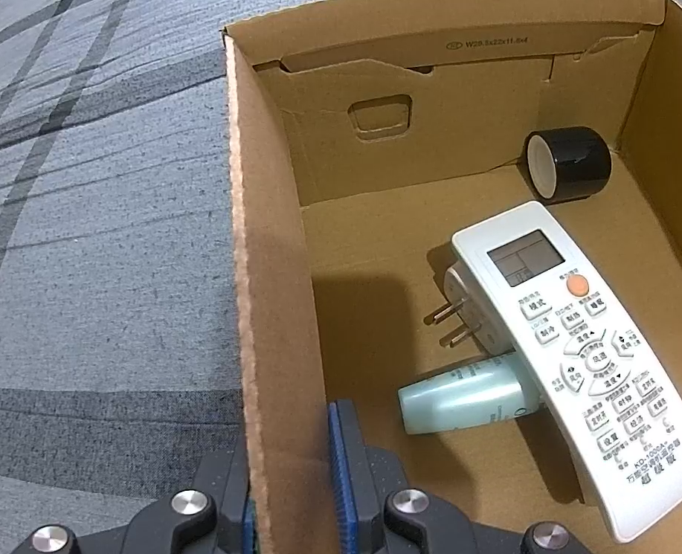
Q: Which of pixel x=45, y=192 or pixel x=355, y=26 is the shorter distance from the camera?
A: pixel x=355, y=26
Q: distance from camera to pixel x=56, y=485?
A: around 18.3 centimetres
Q: Which is further off, pixel x=430, y=534 or pixel x=137, y=240?
A: pixel x=137, y=240
Q: Camera distance of pixel x=585, y=44?
A: around 17.8 centimetres
Q: Tell me the distance from the camera to pixel x=132, y=349.
A: around 21.9 centimetres
Q: Measure pixel x=355, y=26 to pixel x=45, y=192, straight line.
A: around 27.0 centimetres
